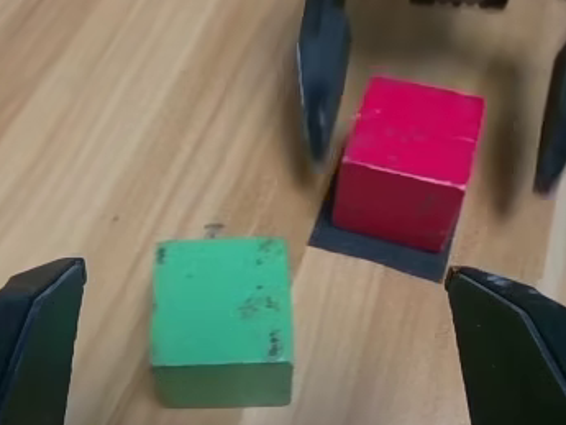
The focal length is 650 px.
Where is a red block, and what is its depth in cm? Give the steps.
Pixel: (406, 174)
Edge pixels: (388, 240), (426, 86)
Apparent size = sqrt((426 - 388)^2 + (240 - 86)^2) = 159 px
Real size: about 5.4 cm
Distance = focal length * real size / apparent size = 650 * 5.4 / 159 = 22.1 cm
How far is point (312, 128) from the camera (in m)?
0.227
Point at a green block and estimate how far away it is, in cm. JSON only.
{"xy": [222, 327], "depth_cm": 17.9}
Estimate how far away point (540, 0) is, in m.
0.290
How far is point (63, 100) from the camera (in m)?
0.286
